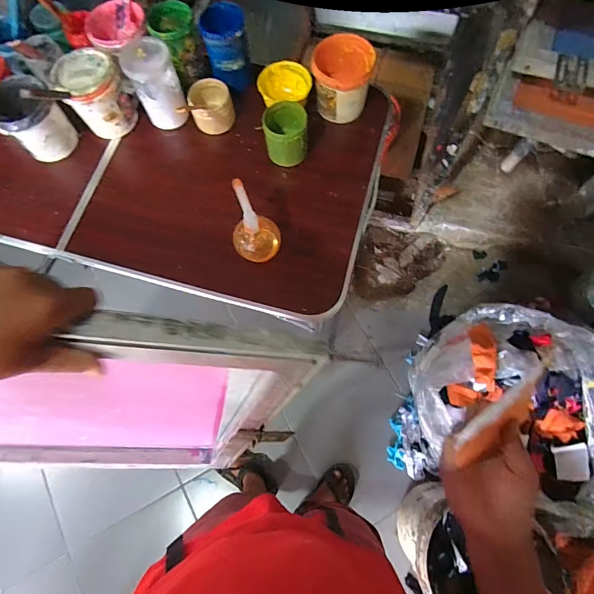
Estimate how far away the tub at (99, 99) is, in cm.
83.6
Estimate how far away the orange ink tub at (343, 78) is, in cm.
82.9
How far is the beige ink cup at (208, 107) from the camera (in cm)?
86.7
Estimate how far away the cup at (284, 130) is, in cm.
81.3
